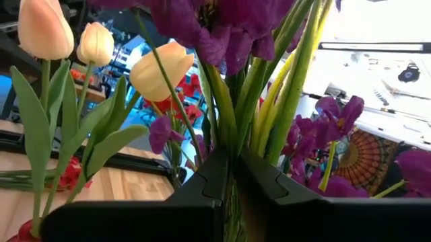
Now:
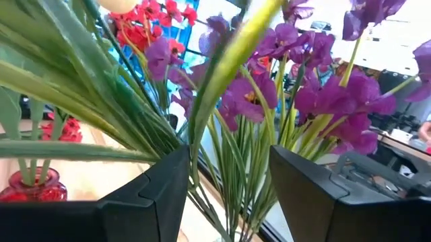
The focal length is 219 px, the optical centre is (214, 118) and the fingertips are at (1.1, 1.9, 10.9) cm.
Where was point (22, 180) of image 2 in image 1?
[31, 230]
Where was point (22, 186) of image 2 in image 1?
[29, 237]
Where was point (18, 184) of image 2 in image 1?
[26, 234]
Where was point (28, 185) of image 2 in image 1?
[35, 237]
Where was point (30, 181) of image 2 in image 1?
[37, 233]
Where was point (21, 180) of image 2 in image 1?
[30, 230]
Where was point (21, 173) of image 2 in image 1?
[33, 223]
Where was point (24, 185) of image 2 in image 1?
[31, 235]
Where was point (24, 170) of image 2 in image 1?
[36, 219]
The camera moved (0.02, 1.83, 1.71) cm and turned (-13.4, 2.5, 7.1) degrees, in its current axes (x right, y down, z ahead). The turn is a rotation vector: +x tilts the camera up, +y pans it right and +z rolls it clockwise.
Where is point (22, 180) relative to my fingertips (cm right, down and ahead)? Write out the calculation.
Same point in image 1: (31, 230)
Lens distortion: too large to triangulate
Depth ≈ 18.8 cm
Right of the camera ≈ -16.7 cm
Down from the camera ≈ 5.4 cm
Offset = (right, down, depth) - fingertips = (-16.7, 5.4, 18.8) - (1.1, 1.9, 10.9) = (-17.8, 3.5, 7.9) cm
Between the fingers? no
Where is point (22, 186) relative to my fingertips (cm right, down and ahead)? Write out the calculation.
Same point in image 1: (29, 237)
Lens distortion: small, but the parallax is too slight for a reliable depth
Depth ≈ 18.6 cm
Right of the camera ≈ -16.5 cm
Down from the camera ≈ 5.8 cm
Offset = (right, down, depth) - fingertips = (-16.5, 5.8, 18.6) - (1.1, 1.9, 10.9) = (-17.6, 3.9, 7.7) cm
Between the fingers? no
